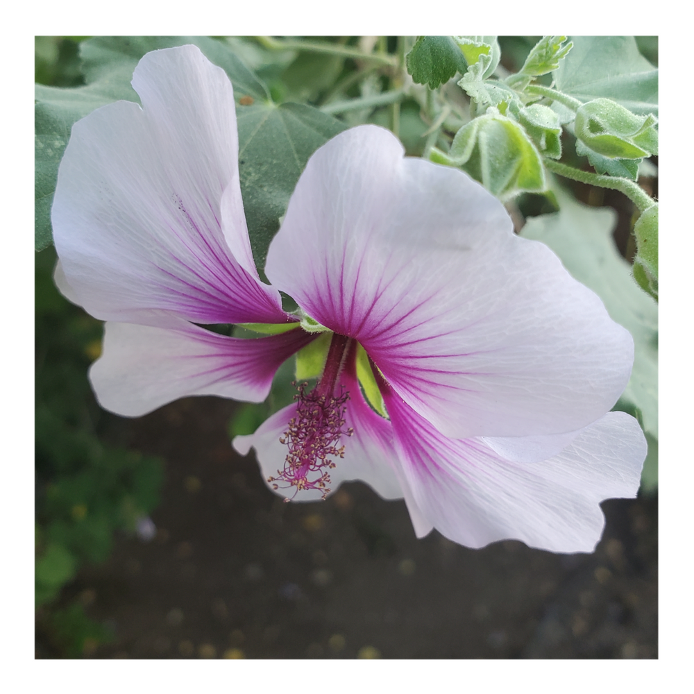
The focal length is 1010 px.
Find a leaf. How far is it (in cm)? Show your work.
Position in the image: (255, 114)
Edge pixels: (38, 97), (313, 151)
Apparent span = sqrt((313 - 38)**2 + (151 - 97)**2) = 280 px
Real span ~ 3.6 cm
Distance = focal length * real span / apparent span = 1010 * 3.6 / 280 = 13.0 cm
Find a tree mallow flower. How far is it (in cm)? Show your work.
Position in the image: (373, 304)
Edge pixels: (64, 158), (635, 479)
Apparent span = sqrt((635 - 64)**2 + (479 - 158)**2) = 655 px
Real span ~ 7.0 cm
Distance = focal length * real span / apparent span = 1010 * 7.0 / 655 = 10.8 cm
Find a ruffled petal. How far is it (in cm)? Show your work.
Position in the image: (445, 292)
Edge pixels: (298, 181), (604, 411)
Apparent span = sqrt((604 - 298)**2 + (411 - 181)**2) = 383 px
Real span ~ 3.8 cm
Distance = focal length * real span / apparent span = 1010 * 3.8 / 383 = 10.0 cm
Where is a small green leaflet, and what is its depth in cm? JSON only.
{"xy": [434, 60], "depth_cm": 11.8}
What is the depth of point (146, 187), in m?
0.11
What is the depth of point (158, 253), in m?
0.11
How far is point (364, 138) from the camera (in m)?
0.10
